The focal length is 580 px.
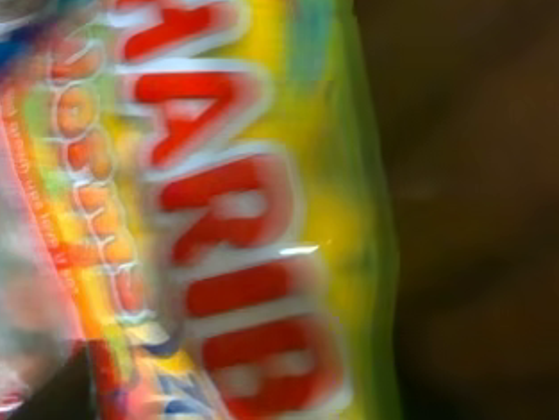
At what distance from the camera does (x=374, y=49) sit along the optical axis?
0.093 m

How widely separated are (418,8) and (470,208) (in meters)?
0.031

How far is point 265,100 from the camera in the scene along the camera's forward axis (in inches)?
3.26

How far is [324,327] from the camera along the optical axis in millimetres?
82

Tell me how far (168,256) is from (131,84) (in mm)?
29

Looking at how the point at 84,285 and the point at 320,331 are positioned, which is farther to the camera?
the point at 84,285

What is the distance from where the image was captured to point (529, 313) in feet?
0.279

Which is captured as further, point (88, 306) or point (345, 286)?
point (88, 306)

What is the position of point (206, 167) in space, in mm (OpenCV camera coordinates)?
(-11, -6, 86)

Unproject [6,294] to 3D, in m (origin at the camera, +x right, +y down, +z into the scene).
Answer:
(-0.058, 0.018, 0.119)

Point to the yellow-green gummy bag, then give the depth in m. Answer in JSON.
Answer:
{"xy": [247, 192], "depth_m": 0.084}

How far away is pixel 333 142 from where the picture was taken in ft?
0.270

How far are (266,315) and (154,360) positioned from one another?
23 millimetres

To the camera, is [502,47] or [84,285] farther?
[84,285]

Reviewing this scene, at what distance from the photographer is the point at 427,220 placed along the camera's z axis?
9.1 centimetres

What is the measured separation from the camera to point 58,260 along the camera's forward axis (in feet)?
0.350

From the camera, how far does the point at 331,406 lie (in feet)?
0.269

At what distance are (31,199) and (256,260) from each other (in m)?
0.053
